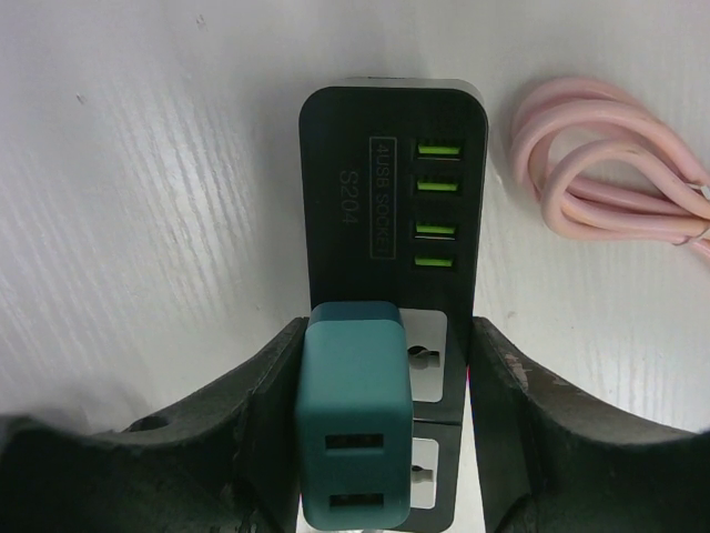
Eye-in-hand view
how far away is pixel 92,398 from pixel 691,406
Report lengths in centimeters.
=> 27.2 centimetres
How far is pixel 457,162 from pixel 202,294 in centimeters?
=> 10.6 centimetres
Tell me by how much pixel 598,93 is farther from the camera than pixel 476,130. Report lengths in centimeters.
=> 4.5 centimetres
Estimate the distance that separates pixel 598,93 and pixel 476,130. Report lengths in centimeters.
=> 7.7 centimetres
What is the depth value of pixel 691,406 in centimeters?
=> 22.7 centimetres
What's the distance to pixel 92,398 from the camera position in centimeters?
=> 18.5 centimetres
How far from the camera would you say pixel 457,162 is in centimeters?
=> 11.8 centimetres
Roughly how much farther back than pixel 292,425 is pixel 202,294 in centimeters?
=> 10.4 centimetres
